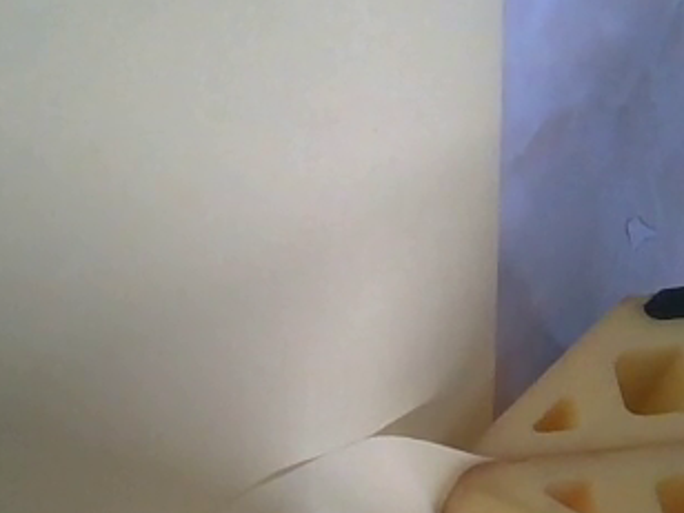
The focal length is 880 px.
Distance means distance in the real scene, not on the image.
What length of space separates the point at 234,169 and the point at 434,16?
1.53 inches

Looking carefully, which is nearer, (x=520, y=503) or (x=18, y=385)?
(x=18, y=385)

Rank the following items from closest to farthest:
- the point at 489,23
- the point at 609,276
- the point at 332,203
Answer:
1. the point at 332,203
2. the point at 489,23
3. the point at 609,276

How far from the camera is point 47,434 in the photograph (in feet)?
0.23

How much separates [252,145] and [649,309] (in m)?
0.07

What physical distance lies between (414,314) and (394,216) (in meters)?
0.01

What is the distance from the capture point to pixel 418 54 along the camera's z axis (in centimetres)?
10.7

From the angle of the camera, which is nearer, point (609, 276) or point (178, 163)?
point (178, 163)

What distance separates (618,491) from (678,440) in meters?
0.01

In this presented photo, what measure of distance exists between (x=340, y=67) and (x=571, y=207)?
0.215 ft

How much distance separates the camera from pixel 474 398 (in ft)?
0.41

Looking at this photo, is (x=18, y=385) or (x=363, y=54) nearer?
(x=18, y=385)

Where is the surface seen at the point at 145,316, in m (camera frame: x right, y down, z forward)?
(-0.017, 0.005, 0.077)

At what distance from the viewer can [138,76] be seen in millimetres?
74

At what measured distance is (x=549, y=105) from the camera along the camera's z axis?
136mm

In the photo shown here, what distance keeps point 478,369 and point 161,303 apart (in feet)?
0.20

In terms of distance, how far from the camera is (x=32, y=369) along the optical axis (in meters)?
0.07

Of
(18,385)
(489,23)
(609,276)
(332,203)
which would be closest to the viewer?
(18,385)

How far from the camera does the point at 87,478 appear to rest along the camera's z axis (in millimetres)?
73

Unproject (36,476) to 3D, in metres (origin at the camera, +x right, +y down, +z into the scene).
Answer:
(-0.025, 0.018, 0.069)

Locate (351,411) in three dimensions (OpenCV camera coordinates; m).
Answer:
(0.001, 0.018, 0.102)

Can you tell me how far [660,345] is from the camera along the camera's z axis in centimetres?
11.9

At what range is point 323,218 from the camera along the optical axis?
9.5 cm
